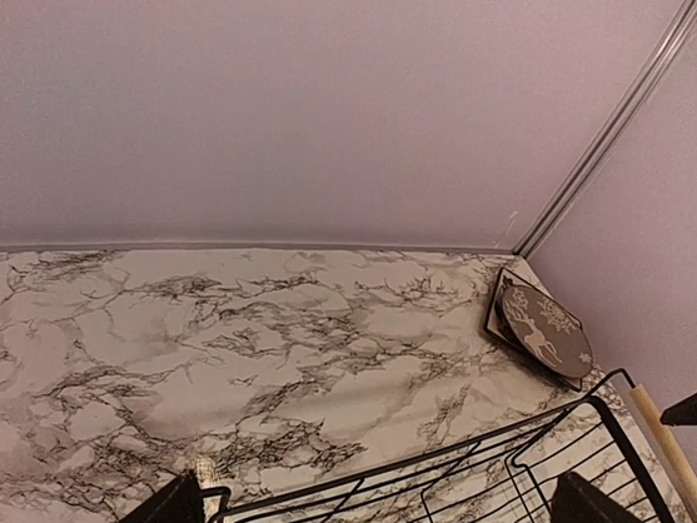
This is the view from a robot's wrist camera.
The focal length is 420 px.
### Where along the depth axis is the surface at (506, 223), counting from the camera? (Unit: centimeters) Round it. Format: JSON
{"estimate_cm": 85}

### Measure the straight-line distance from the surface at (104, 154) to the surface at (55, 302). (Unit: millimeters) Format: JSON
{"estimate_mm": 184}

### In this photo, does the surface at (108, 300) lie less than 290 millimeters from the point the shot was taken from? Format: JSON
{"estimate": false}

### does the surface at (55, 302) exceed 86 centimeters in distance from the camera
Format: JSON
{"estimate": false}

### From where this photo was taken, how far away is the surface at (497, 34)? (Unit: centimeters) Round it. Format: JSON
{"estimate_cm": 51}

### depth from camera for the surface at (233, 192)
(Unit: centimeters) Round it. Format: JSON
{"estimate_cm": 56}

